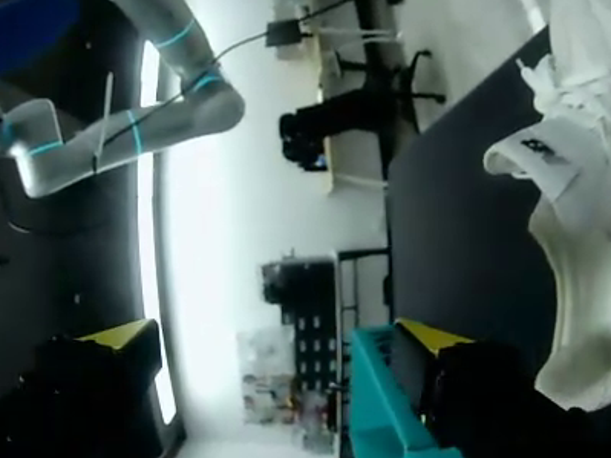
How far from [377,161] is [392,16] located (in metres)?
1.479

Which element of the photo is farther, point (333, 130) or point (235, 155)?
point (235, 155)

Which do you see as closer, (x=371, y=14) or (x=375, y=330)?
(x=375, y=330)

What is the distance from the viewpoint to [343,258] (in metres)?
3.132

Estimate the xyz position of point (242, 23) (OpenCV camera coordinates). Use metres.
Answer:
(-0.702, -2.415, 3.214)

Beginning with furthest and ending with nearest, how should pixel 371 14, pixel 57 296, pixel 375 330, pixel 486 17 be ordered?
pixel 371 14 → pixel 57 296 → pixel 486 17 → pixel 375 330

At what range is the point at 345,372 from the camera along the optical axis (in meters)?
3.086

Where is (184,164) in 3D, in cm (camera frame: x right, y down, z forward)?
(-129.8, -68.4, 326.2)

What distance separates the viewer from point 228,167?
3.251 m

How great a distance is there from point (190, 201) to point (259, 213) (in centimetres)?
76.1

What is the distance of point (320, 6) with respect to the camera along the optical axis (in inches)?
125.60

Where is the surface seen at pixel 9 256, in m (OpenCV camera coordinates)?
(-2.362, 0.287, 1.795)

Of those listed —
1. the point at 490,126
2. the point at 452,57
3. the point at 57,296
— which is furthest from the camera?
the point at 57,296

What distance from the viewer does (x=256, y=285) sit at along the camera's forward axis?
325.3cm

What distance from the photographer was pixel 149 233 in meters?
2.921

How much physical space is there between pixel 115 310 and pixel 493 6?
4.003 m

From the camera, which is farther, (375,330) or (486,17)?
(486,17)

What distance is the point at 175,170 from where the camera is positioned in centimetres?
326.5

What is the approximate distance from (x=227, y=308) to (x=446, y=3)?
130.20 inches

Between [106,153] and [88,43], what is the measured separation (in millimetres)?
3757

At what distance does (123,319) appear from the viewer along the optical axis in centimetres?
297.1

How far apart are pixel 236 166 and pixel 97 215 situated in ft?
5.298

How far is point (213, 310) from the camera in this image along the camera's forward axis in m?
3.275
